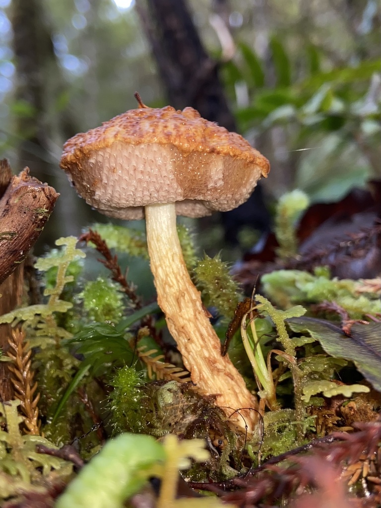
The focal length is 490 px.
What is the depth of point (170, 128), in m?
0.105
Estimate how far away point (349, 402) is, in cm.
10.4
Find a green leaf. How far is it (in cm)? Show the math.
Position in the image: (331, 389)
Edges: (302, 389), (368, 388)
Size in the image = sqrt((368 - 302)^2 + (389 - 388)^2) = 66 px
True size: about 1.3 cm
Depth = focal length * true size / size in the image = 490 * 1.3 / 66 = 9.7 cm
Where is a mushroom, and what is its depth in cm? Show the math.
Position in the image: (159, 193)
Edges: (136, 94), (238, 429)
Size in the image = sqrt((238 - 136)^2 + (429 - 94)^2) = 350 px
True size: about 8.2 cm
Depth = focal length * true size / size in the image = 490 * 8.2 / 350 = 11.5 cm
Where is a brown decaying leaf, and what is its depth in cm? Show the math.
Position in the image: (24, 381)
Edges: (15, 329), (34, 435)
Size in the image = sqrt((34 - 15)^2 + (435 - 329)^2) = 108 px
True size: about 2.4 cm
Depth = focal length * true size / size in the image = 490 * 2.4 / 108 = 10.9 cm
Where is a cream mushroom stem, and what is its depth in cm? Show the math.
Position in the image: (194, 321)
Edges: (145, 207), (240, 430)
Size in the image = sqrt((240 - 145)^2 + (430 - 207)^2) = 242 px
True size: about 6.0 cm
Depth = focal length * true size / size in the image = 490 * 6.0 / 242 = 12.1 cm
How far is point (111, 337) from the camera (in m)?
0.112
